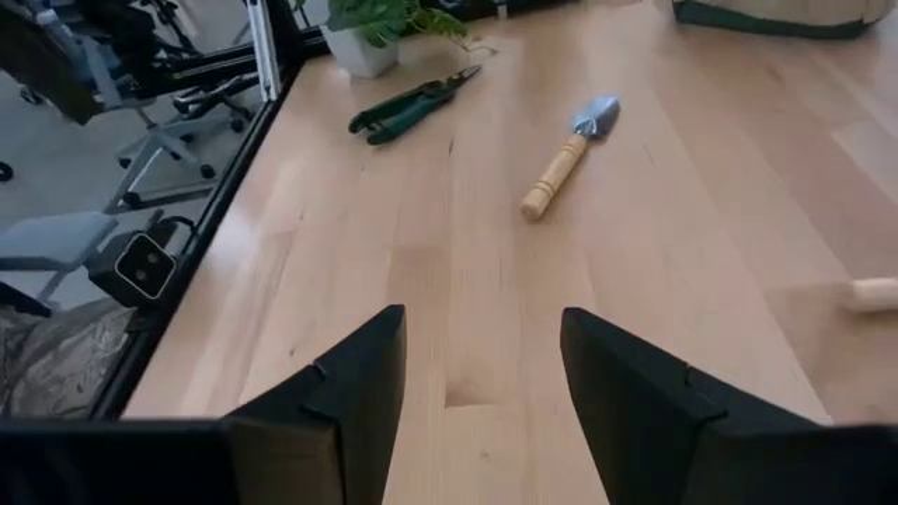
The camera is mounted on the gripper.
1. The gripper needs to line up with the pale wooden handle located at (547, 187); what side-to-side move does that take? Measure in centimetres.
6.4 centimeters to the right, more or less.
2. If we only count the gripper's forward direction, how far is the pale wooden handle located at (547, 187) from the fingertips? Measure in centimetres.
Something like 24.1 centimeters.
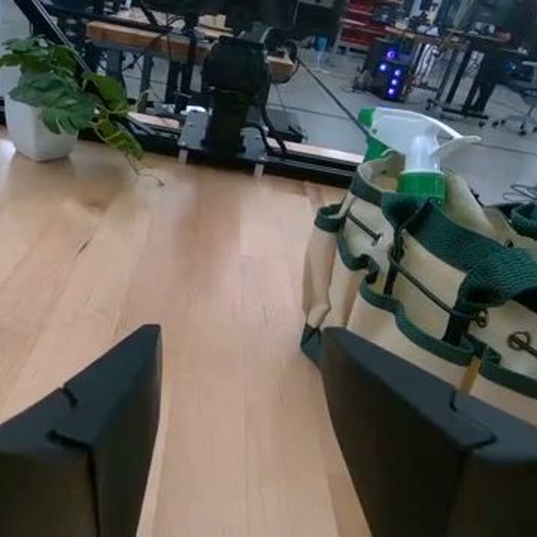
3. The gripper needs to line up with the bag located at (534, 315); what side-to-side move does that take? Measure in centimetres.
13.2 centimeters to the right, more or less.
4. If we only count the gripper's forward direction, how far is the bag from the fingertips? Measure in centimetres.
Something like 9.0 centimeters.
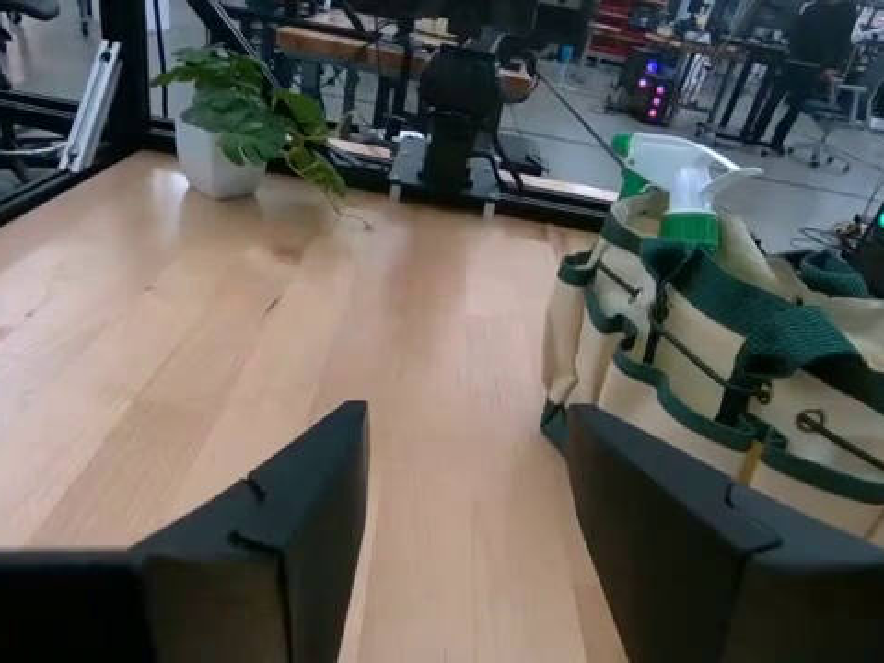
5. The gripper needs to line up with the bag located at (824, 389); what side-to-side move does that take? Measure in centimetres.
13.2 centimeters to the right, more or less.
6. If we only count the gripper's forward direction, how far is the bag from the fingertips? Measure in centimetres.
Something like 9.3 centimeters.
